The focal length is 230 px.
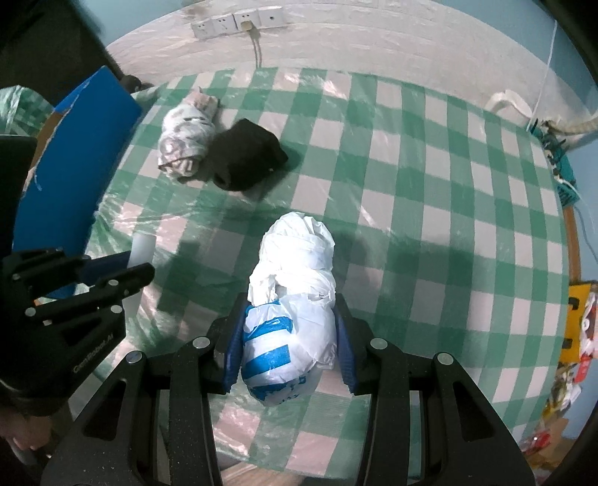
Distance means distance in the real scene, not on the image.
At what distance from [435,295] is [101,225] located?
34.1 cm

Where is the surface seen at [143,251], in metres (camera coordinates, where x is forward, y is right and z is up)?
(0.144, -0.106, -0.007)

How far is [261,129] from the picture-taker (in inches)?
6.81

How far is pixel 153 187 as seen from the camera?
21.3 centimetres

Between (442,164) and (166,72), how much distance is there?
1107mm

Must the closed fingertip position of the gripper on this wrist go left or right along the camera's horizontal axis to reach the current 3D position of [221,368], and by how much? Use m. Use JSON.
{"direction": "left", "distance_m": 0.024}

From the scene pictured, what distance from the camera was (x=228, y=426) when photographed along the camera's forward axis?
5.27 inches

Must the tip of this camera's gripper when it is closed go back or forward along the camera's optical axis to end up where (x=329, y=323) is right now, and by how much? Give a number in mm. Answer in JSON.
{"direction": "back", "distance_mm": 40}

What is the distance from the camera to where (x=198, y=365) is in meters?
0.064

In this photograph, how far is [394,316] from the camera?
16.4cm

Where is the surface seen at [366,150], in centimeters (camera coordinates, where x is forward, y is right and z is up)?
(20.3, 7.5, 8.9)

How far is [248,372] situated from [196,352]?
22 mm

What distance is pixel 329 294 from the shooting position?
100 millimetres

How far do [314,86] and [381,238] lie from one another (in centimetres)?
18.2

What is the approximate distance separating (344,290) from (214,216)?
0.130m

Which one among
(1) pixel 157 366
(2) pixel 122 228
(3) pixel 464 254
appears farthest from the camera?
(2) pixel 122 228

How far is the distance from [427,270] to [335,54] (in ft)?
2.533

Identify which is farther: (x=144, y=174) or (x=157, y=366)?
(x=144, y=174)

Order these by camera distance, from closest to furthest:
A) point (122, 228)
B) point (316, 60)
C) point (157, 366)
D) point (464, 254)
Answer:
point (157, 366), point (464, 254), point (122, 228), point (316, 60)

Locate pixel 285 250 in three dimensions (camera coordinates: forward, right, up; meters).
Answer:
(0.105, -0.002, -0.004)

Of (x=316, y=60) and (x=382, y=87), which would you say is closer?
(x=382, y=87)

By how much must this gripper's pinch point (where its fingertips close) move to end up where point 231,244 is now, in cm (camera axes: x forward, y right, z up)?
(6.6, -5.1, 3.5)

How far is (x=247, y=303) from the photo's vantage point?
0.330 feet

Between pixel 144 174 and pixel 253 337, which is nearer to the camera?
pixel 253 337

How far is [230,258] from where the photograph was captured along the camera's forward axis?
192mm

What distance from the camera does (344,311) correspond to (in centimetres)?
9.4

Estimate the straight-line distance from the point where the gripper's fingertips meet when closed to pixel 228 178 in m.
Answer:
0.103
